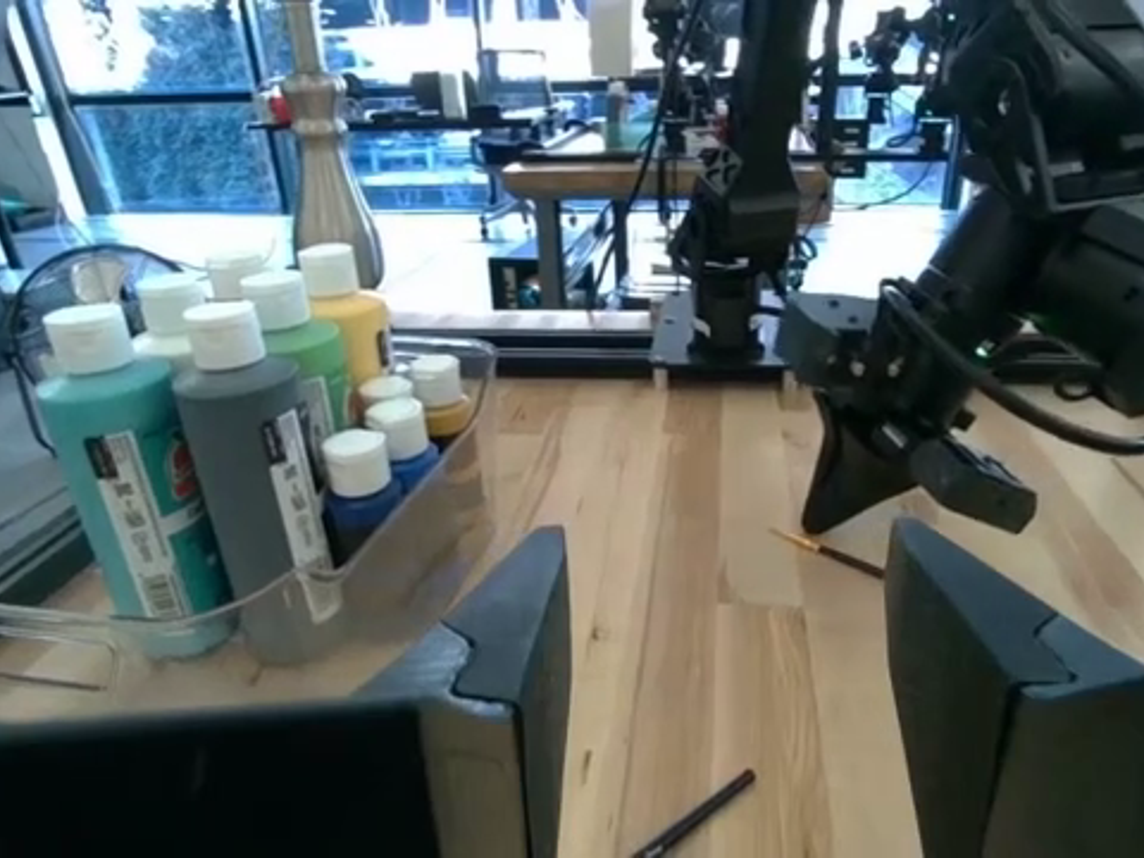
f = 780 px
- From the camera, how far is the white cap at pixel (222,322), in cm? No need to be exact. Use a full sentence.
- The white cap at pixel (222,322) is at a depth of 31 cm.
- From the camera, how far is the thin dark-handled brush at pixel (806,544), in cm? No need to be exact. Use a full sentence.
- The thin dark-handled brush at pixel (806,544) is at a depth of 44 cm.
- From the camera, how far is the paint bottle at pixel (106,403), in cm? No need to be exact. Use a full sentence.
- The paint bottle at pixel (106,403) is at a depth of 31 cm.
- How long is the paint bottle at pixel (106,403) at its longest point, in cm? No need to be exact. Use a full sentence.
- The physical length of the paint bottle at pixel (106,403) comes to roughly 14 cm.
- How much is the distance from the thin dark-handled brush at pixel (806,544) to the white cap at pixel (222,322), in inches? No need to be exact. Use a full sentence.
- From the thin dark-handled brush at pixel (806,544) to the white cap at pixel (222,322) it is 12 in.
